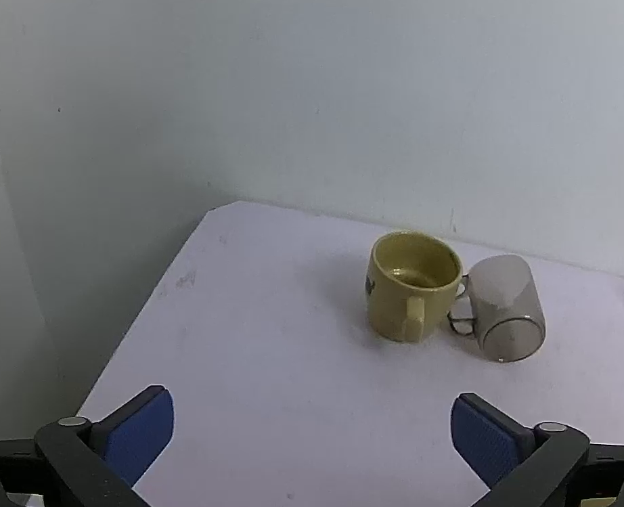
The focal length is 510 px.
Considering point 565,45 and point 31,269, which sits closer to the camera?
point 565,45

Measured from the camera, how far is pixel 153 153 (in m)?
0.635

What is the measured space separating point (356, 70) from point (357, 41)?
3.3 centimetres

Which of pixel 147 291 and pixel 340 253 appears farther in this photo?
pixel 147 291

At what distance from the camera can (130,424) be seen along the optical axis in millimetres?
112

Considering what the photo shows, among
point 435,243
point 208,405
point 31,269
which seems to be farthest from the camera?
point 31,269

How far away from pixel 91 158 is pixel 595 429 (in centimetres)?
69.5

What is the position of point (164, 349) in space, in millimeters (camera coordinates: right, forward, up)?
(-135, 442, -87)

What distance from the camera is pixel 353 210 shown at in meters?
0.636

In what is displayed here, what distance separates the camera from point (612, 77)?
454 millimetres

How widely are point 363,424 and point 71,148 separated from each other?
21.50 inches

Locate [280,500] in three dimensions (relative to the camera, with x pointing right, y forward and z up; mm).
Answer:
(-23, 331, -176)

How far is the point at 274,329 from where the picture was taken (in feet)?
1.560

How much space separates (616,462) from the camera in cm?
7.9

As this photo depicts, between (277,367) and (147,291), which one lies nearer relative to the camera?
(277,367)

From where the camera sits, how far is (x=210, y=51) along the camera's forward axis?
1.777ft

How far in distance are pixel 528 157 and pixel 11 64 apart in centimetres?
68.6

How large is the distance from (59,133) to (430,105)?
49.8cm

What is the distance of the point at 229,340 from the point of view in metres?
0.460

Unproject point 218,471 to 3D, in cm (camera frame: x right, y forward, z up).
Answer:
(-7.0, 34.6, -16.1)

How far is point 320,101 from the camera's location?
0.558 metres

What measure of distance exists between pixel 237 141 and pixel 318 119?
0.105 metres

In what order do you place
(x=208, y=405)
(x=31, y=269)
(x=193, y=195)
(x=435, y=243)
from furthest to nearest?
(x=31, y=269) → (x=193, y=195) → (x=435, y=243) → (x=208, y=405)
